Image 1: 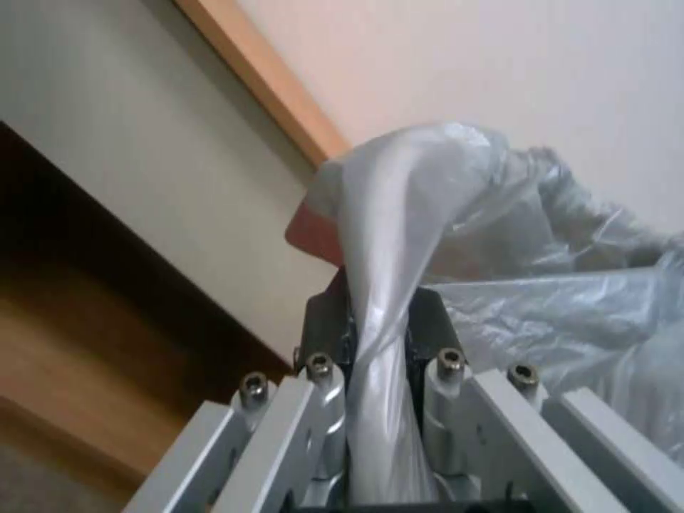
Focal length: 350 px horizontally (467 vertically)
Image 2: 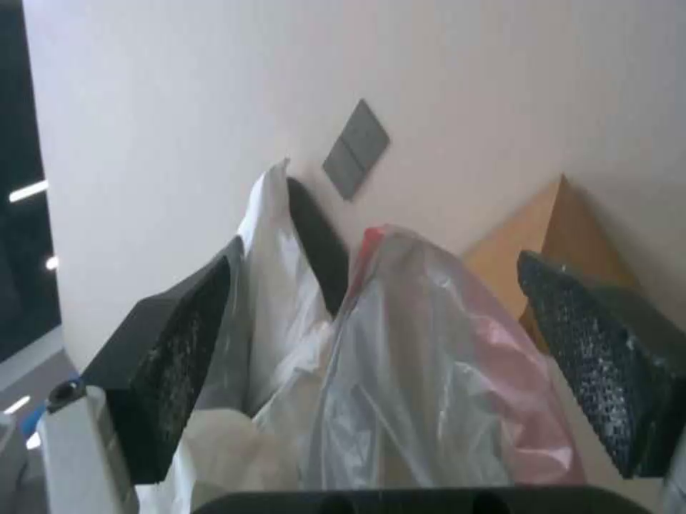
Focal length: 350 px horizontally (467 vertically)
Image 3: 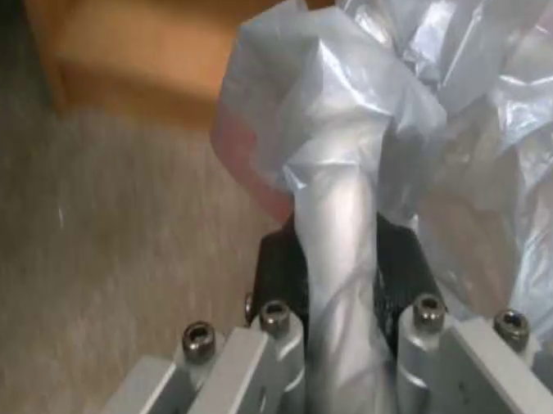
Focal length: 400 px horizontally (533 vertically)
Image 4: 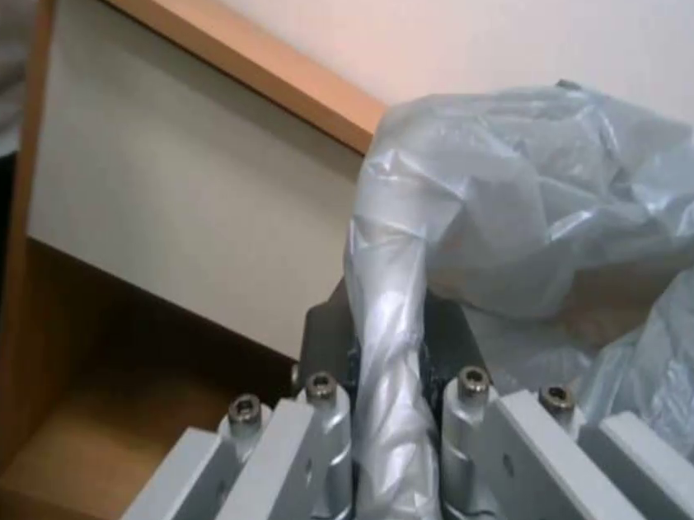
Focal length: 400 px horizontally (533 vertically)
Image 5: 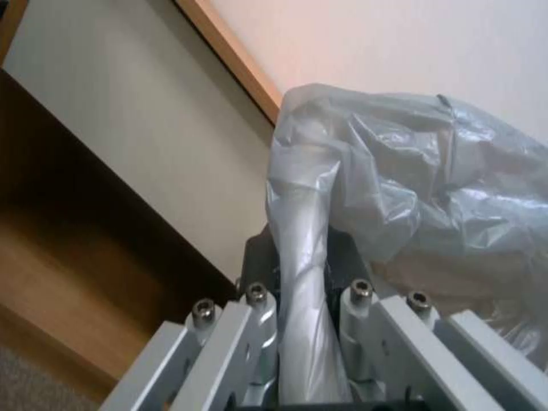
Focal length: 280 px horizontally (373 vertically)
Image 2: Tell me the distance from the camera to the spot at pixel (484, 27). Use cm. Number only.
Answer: 55.6
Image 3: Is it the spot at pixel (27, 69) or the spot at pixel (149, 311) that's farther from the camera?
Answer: spot at pixel (27, 69)
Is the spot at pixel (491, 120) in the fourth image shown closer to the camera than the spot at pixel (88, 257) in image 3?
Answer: Yes.
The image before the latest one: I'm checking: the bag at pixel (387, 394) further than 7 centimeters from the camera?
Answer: Yes.
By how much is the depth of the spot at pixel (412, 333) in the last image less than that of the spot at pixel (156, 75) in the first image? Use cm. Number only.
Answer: 20.5
